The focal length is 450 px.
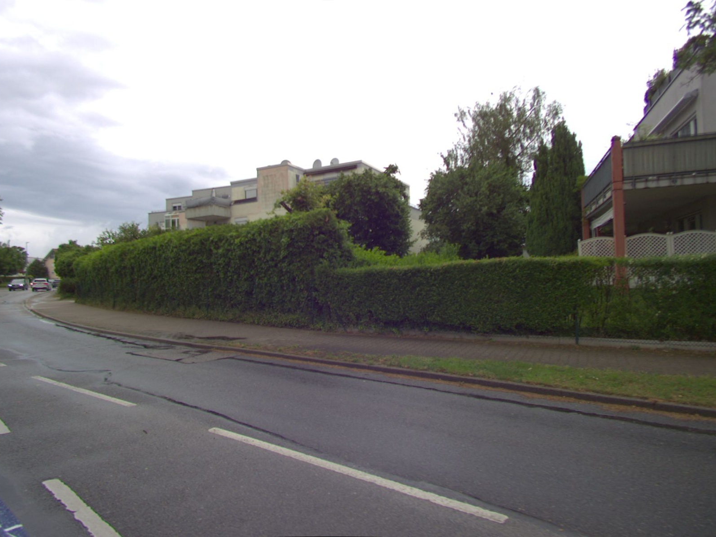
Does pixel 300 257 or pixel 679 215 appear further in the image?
pixel 679 215

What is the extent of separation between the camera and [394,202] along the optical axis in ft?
68.9

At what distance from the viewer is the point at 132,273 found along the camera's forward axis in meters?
19.4

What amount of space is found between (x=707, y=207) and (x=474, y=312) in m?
8.20

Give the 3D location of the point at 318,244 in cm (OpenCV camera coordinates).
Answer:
(-107, -64, 1193)

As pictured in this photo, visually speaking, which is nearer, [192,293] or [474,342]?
[474,342]

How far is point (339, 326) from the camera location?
11.5m

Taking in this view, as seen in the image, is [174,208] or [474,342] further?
[174,208]

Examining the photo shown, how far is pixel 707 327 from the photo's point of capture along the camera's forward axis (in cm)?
896

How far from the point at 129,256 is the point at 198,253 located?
5752 mm

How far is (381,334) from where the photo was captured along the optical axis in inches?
431

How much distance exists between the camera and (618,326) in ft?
29.3

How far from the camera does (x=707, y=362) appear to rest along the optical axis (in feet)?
23.8

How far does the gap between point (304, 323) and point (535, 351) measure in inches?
233

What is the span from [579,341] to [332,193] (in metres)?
14.1

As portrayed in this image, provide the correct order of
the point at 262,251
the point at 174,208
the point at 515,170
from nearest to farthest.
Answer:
the point at 262,251 < the point at 515,170 < the point at 174,208

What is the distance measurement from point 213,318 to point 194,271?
79.0 inches

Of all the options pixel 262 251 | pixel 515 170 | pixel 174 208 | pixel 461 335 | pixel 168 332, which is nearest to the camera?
pixel 461 335

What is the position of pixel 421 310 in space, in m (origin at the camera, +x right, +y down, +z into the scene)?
(1.46, 0.94, 10.44)

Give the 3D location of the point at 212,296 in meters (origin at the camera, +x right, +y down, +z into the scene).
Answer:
(-5.13, 0.95, 15.43)

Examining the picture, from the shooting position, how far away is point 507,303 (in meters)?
9.63

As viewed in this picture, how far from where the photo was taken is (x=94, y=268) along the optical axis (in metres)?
23.4

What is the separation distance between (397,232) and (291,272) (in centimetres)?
1020
